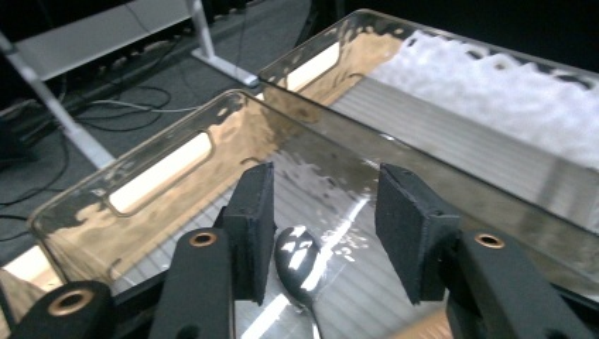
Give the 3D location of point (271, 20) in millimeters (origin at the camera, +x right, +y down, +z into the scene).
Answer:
(-169, -912, 1868)

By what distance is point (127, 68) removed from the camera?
1.621 m

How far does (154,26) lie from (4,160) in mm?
797

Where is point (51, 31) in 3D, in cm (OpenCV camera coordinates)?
(-91.6, -51.0, 112.3)

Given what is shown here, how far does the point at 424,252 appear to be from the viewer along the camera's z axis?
0.074 metres

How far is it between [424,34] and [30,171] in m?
1.486

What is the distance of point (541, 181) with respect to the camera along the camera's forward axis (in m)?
0.254

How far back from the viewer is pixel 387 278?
8.24 inches

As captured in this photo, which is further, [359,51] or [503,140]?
[359,51]

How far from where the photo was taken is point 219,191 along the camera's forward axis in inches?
10.33

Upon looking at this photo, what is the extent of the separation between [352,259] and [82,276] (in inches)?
6.61

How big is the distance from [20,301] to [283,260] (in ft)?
0.435

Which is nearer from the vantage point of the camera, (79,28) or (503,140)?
(503,140)

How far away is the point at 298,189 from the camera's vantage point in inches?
10.24

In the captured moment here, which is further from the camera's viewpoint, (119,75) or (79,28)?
(119,75)

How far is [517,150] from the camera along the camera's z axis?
278 millimetres

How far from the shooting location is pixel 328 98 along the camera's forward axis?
0.335m
